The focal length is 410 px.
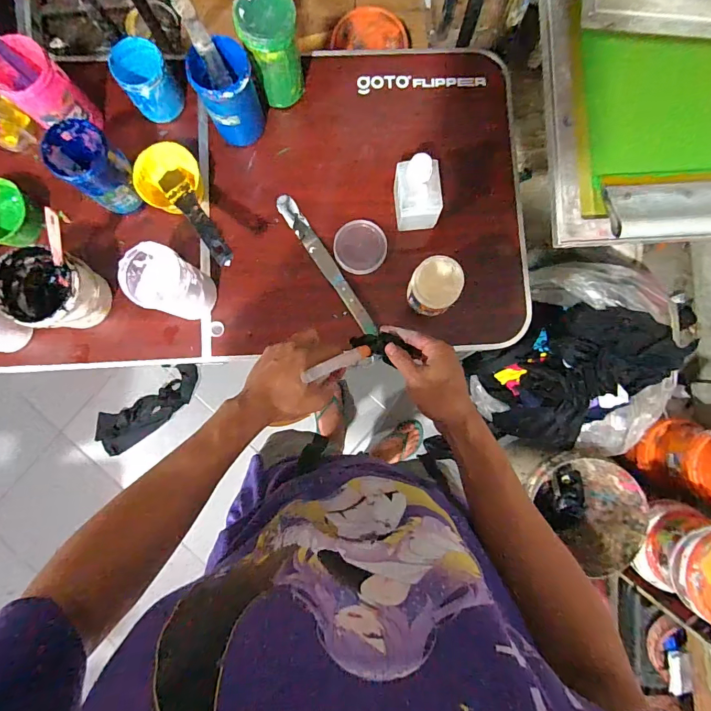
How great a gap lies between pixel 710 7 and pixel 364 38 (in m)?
0.874

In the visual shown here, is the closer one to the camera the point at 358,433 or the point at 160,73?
the point at 160,73

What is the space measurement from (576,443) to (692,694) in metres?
0.714

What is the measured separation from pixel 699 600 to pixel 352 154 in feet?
4.005

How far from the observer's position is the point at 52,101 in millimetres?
673

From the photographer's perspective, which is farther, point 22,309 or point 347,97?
point 347,97

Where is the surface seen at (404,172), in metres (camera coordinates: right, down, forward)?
(0.082, -0.306, 0.684)

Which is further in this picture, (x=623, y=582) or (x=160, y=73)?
(x=623, y=582)

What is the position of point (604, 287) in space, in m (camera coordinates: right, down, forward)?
(0.666, -0.182, 1.090)

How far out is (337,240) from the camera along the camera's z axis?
0.757 m

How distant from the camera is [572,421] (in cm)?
111.1

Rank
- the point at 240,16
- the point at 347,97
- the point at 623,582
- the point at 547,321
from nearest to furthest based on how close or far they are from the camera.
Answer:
the point at 240,16 < the point at 347,97 < the point at 547,321 < the point at 623,582

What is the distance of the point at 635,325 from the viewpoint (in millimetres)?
1064

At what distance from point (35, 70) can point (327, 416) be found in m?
1.077

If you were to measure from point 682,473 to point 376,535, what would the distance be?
4.114 feet

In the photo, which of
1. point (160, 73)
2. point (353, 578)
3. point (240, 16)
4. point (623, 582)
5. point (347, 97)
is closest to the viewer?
point (353, 578)

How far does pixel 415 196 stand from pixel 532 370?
697 millimetres

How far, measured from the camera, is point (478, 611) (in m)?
0.244

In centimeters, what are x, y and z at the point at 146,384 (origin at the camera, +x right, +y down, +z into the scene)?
(-73.9, 10.4, 146.0)

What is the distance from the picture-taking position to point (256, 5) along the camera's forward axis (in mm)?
627

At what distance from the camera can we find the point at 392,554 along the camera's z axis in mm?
304

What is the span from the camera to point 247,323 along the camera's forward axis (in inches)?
30.05

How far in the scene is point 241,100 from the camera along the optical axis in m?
0.701
